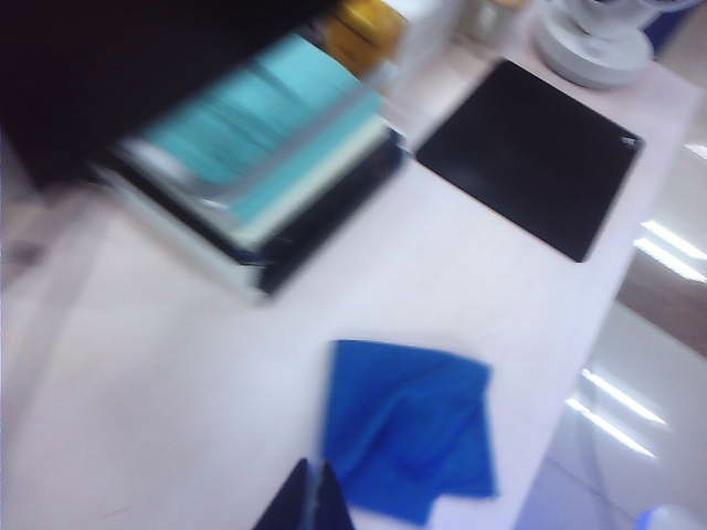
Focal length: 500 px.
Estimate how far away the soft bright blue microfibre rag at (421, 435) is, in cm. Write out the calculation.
True span ~ 16.8 cm
Endpoints: (324, 424), (490, 444)
Span in pixels = sqrt((490 - 324)**2 + (444 - 424)**2) = 167 px
Depth = focal length * true span / span in pixels = 500 * 16.8 / 167 = 50.3 cm
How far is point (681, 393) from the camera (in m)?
1.56
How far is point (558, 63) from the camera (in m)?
0.85
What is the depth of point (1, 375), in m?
0.45
